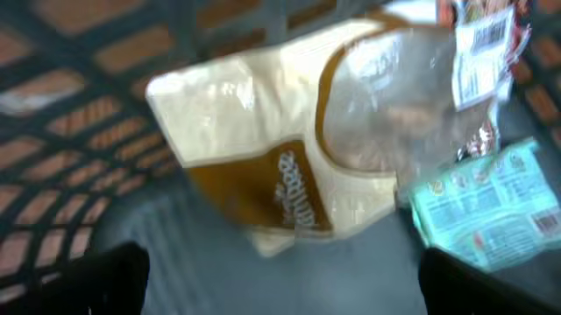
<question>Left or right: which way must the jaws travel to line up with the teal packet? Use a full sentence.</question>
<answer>Measured against the claw, the teal packet lies right.</answer>
